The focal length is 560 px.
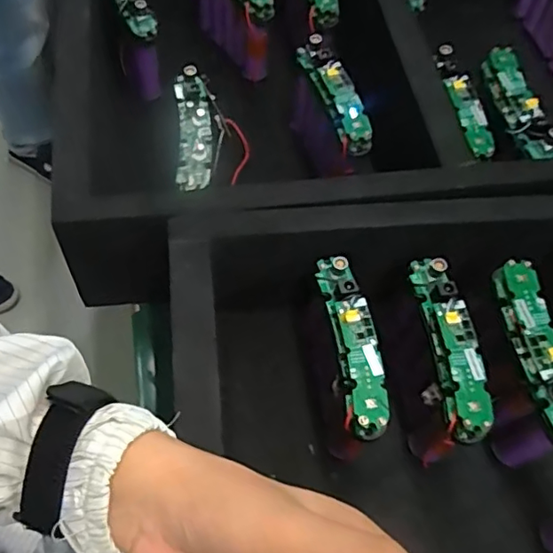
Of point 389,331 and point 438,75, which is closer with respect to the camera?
point 389,331

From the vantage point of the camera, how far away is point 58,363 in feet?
0.799

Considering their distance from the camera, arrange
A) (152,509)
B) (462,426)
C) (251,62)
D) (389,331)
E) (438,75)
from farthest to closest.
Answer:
(251,62) > (438,75) > (389,331) > (462,426) > (152,509)

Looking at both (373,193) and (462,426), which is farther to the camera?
(373,193)

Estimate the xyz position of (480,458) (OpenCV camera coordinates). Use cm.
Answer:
(13.8, 12.6, 39.6)

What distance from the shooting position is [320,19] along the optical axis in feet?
1.691

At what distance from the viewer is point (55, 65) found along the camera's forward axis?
3.774 feet

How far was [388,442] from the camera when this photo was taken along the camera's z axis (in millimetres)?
401

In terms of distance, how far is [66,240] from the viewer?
373 millimetres

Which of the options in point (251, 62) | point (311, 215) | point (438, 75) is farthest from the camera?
point (251, 62)

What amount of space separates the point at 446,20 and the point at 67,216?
0.540 metres

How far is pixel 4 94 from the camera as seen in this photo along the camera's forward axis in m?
1.217

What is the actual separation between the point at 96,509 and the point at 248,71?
0.461 m

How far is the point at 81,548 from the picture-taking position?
0.742ft

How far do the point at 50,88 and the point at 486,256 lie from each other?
1075 mm

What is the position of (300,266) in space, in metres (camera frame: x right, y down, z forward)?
(0.015, -0.006, 0.403)

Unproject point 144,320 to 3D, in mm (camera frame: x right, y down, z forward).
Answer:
(-108, 37, 448)

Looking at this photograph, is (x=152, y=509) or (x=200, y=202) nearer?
(x=152, y=509)

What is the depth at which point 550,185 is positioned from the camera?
0.408m

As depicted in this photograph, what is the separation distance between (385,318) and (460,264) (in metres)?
0.070

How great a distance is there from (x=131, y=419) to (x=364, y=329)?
164 mm

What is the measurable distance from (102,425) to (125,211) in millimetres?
172

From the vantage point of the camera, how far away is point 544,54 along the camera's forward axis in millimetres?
616
